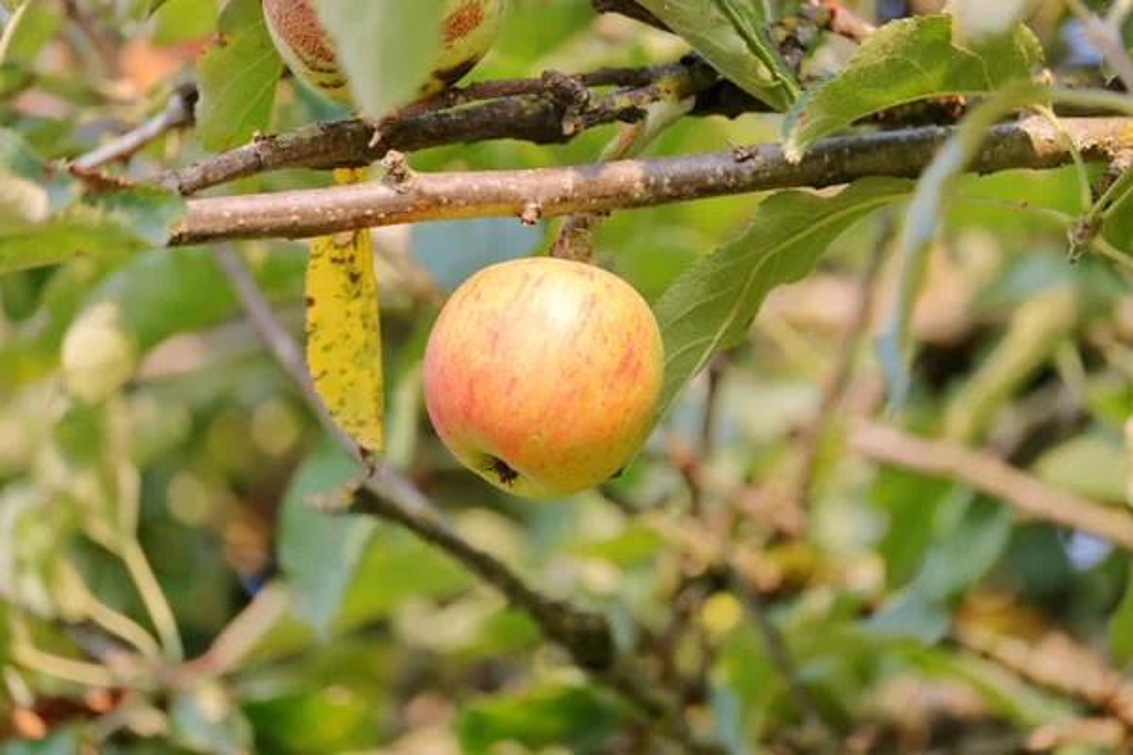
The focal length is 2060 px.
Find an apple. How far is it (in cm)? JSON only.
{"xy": [544, 376], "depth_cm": 57.2}
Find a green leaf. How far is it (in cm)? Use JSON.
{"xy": [928, 227], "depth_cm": 49.2}
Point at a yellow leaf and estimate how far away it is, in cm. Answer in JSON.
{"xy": [344, 331], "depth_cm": 63.1}
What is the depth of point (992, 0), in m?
0.491
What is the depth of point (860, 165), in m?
0.613
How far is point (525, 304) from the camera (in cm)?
57.6
